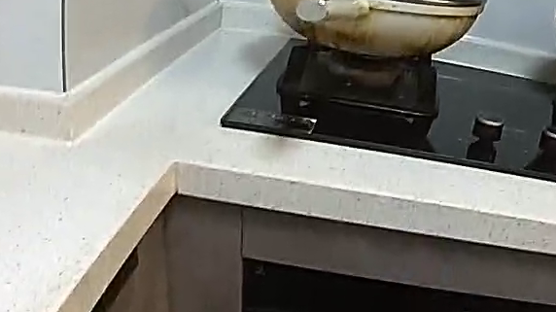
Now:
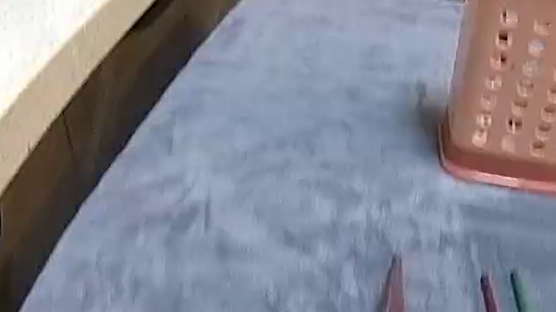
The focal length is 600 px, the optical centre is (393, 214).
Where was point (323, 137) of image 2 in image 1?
out of view
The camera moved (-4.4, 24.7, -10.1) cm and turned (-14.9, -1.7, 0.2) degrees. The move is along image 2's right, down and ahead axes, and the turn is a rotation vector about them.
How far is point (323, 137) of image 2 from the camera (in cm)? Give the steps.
Same point in image 1: out of view, so can't triangulate
Depth ≈ 40.0 cm
